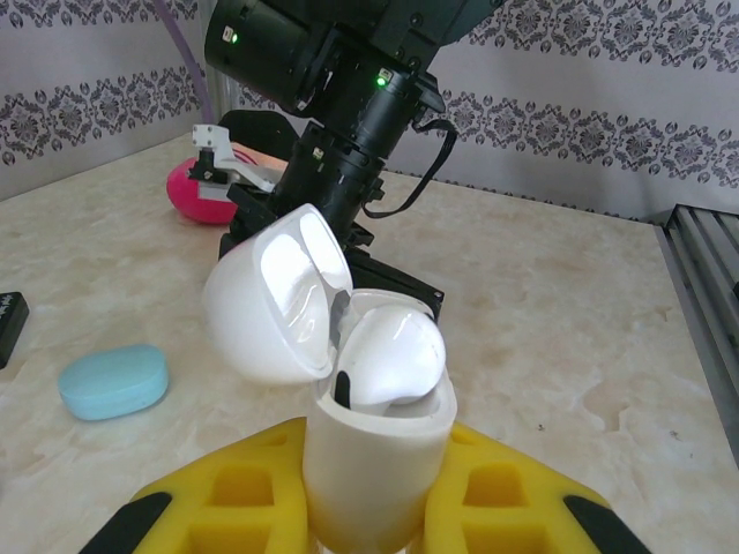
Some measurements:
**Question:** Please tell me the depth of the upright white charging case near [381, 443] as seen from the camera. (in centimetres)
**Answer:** 5.7 centimetres

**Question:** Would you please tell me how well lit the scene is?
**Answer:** The scene is brightly and fairly evenly lit.

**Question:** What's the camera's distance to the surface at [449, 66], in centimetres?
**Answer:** 64.4 centimetres

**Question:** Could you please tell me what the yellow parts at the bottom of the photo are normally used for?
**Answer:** Gripping and holding objects.

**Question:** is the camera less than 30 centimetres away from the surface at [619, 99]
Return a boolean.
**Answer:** false

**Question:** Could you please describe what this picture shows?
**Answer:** An open white case with a glossy white piece inside is held between yellow gripper fingers over a beige marbled surface, with a black robotic arm, a light blue rounded object and a bright pink object behind it.

